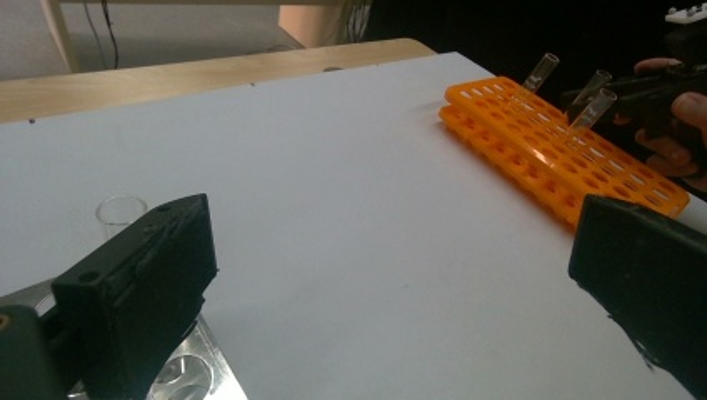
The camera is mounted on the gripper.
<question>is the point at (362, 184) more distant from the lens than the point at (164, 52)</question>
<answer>no</answer>
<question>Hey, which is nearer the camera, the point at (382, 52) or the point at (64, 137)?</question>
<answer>the point at (64, 137)</answer>
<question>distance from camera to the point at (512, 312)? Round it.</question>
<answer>0.27 m</answer>
